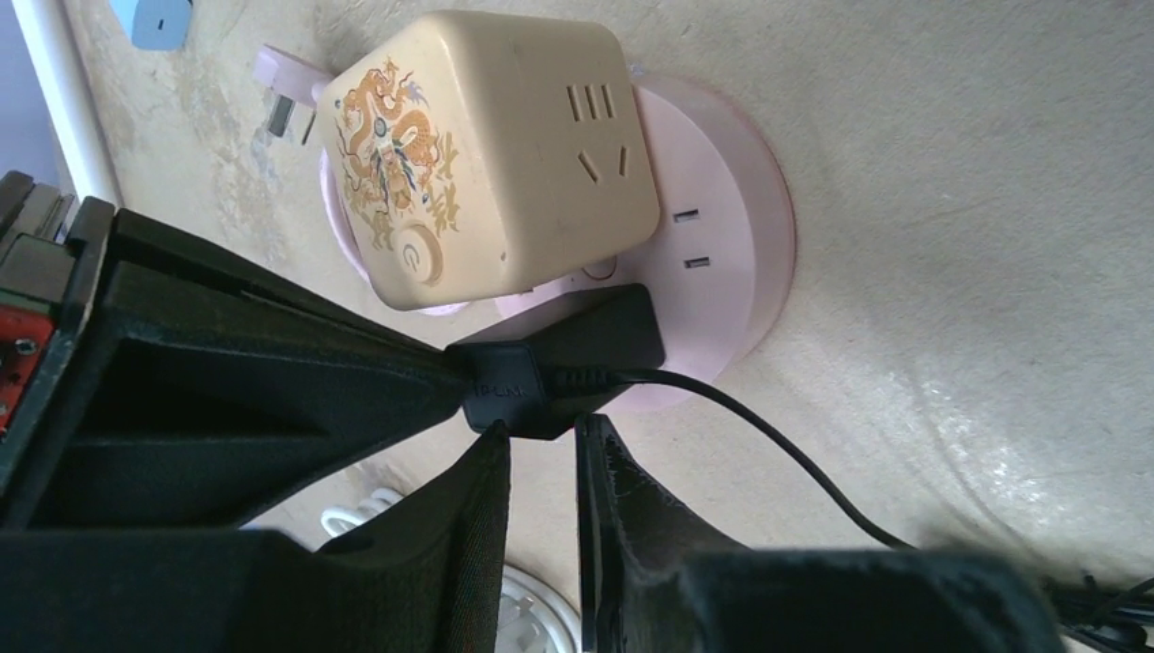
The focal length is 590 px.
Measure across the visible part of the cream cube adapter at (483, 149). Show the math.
Physical size ≈ 7.5 cm
Opposite edges: (342, 197), (633, 100)
Apparent size = sqrt((633 - 342)^2 + (197 - 100)^2) = 307 px
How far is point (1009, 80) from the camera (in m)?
0.127
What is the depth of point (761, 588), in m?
0.033
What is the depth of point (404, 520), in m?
0.083
